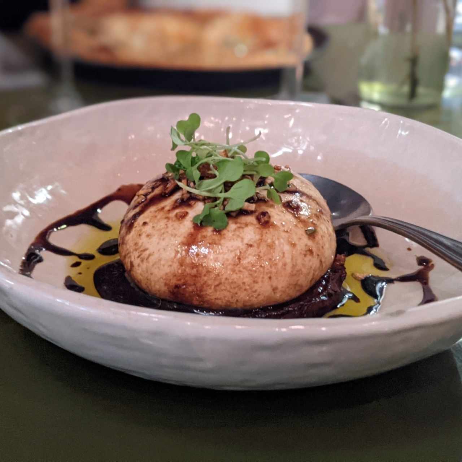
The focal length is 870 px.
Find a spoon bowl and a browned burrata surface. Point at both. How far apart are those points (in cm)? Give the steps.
Spoon bowl: at (340, 200), depth ≈ 44.0 cm
Browned burrata surface: at (229, 251), depth ≈ 35.9 cm
Difference across the image ≈ 6.0 cm
Depth difference = 44.0 - 35.9 = 8.1 cm
Distance = √(difference across the image² + depth difference²) = √(6.0² + 8.1²) = 10.1 cm
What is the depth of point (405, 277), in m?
0.393
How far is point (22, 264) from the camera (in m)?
0.389
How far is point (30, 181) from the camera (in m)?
0.435
